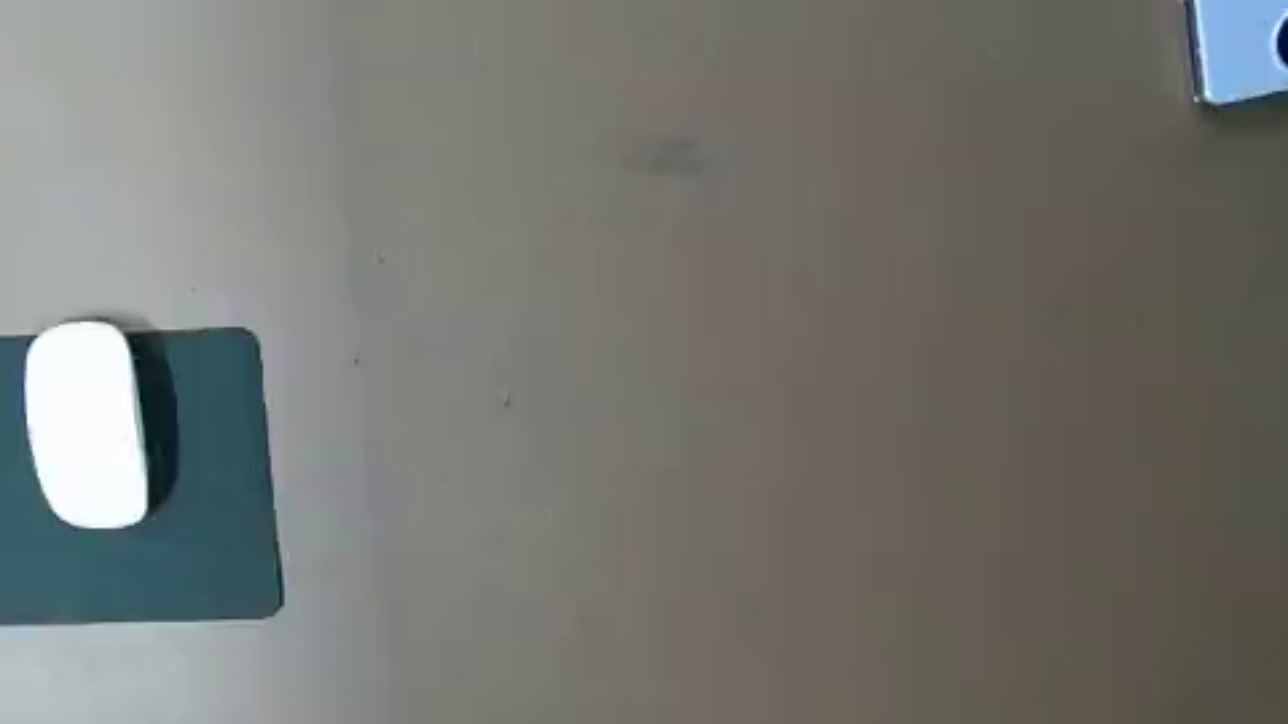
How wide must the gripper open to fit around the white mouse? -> It measures about 6.5 centimeters.
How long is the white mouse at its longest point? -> I'd guess 11.2 centimeters.
